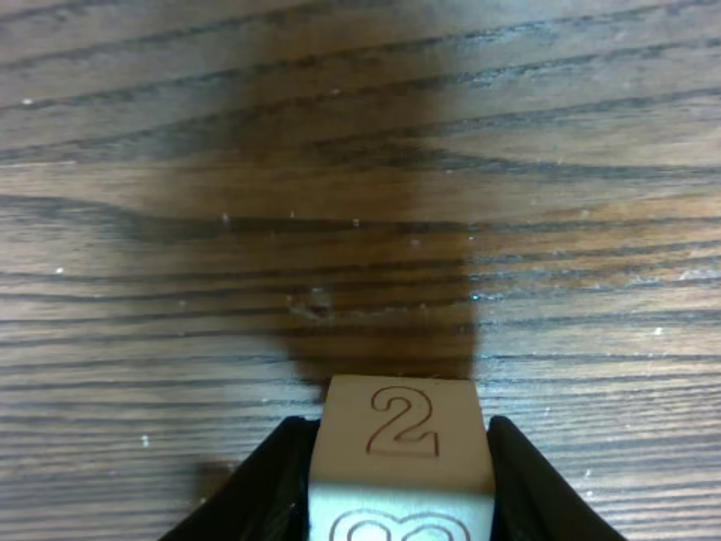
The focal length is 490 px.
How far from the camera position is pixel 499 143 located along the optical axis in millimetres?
85

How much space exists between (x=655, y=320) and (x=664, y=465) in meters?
0.042

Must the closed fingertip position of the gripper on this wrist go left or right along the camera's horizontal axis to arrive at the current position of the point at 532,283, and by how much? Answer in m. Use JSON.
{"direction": "right", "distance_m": 0.030}

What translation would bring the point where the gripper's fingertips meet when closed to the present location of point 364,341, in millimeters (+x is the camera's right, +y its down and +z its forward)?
(-3, -19, 6)

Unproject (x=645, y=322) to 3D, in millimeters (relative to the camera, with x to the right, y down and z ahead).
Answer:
(60, 11, 99)

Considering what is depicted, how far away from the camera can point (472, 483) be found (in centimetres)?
7.6

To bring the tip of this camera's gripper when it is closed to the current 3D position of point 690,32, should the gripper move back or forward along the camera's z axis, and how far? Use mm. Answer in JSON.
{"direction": "back", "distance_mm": 17}

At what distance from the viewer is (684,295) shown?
3.78 inches

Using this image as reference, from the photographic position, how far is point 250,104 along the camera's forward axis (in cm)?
8.3

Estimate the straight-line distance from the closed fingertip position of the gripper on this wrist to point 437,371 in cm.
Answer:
2.0

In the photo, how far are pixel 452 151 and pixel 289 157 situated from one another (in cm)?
2.9

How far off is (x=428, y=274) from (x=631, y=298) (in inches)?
1.66

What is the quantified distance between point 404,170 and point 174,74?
0.136 ft

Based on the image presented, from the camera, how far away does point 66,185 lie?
9.0 centimetres

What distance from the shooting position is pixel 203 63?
81mm

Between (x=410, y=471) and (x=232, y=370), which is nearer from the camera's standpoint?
(x=410, y=471)

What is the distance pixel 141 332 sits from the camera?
3.99 inches

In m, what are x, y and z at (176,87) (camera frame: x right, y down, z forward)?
(-0.031, -0.030, 0.083)

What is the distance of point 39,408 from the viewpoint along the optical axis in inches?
4.30

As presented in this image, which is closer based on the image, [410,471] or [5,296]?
[410,471]

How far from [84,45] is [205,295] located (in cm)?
4.7

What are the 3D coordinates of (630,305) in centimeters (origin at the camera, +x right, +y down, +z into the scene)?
(5.5, 0.7, 9.7)

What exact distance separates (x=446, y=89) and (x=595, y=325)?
57 millimetres

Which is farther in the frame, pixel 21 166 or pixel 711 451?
pixel 711 451

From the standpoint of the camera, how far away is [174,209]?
9.1 centimetres
